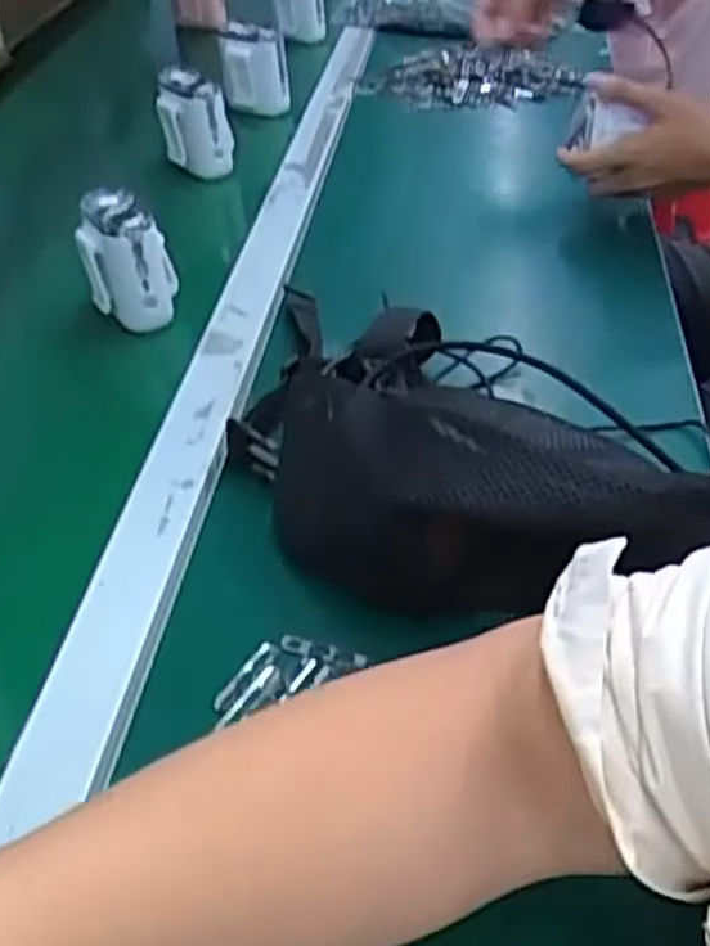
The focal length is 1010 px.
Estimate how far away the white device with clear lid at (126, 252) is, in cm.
72.0
